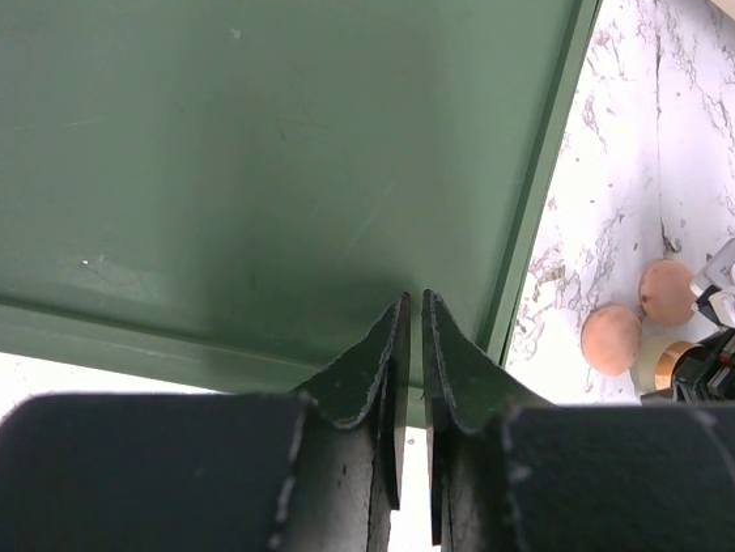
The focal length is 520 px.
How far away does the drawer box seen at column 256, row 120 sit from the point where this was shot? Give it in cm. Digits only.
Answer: 13.6
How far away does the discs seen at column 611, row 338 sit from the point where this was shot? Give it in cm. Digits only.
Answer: 42.8
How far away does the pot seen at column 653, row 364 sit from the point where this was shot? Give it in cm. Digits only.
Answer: 44.6
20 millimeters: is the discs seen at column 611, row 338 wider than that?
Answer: Yes.
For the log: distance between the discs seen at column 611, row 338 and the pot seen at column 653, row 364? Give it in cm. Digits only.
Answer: 5.4
